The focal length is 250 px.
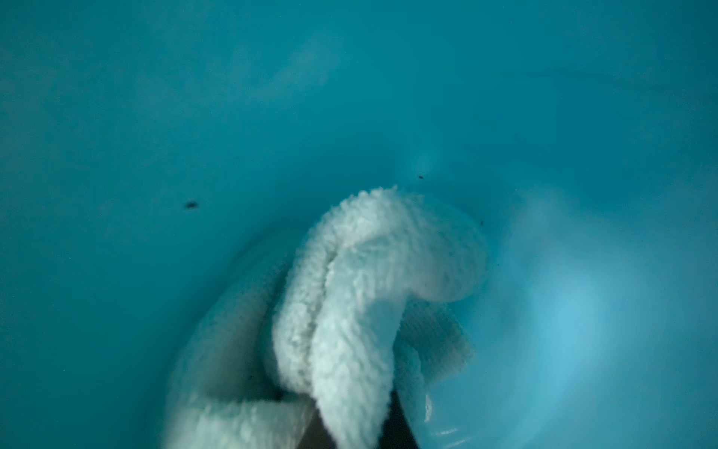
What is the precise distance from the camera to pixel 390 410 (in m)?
0.065

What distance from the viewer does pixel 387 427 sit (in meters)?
0.062

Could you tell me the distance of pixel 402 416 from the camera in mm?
65

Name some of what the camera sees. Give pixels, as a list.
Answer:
- pale fluffy cloth (368,291)

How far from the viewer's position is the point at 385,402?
66 millimetres

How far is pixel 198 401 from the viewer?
2.95 inches
